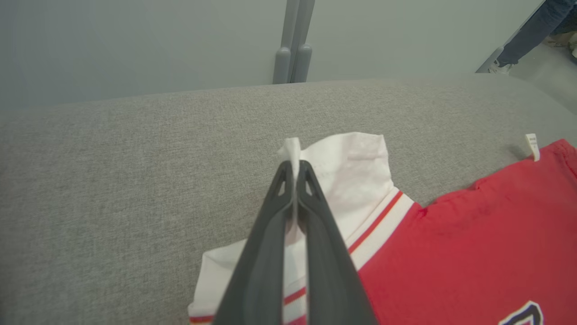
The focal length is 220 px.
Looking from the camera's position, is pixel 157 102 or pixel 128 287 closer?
pixel 128 287

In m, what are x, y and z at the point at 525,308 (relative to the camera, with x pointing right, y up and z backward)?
(0.155, -0.100, -0.132)

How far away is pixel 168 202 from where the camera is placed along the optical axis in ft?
0.45

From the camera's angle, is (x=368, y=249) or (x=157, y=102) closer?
(x=368, y=249)

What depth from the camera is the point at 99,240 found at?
0.12 m

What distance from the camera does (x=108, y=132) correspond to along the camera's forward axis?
0.16m

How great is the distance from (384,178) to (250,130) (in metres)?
0.11

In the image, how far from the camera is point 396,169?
182 millimetres

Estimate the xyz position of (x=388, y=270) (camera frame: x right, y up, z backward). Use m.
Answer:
(0.061, -0.071, -0.134)

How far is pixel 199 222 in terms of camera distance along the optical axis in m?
0.13

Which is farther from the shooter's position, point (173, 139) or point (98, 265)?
point (173, 139)

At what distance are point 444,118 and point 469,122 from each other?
0.04m

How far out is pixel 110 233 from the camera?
0.398 ft

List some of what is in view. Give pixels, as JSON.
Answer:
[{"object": "sleeve", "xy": [356, 171]}]

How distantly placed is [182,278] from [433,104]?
0.993ft

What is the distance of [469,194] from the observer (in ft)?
0.59

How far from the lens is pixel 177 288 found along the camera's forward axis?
0.370 feet

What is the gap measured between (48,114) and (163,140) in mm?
103
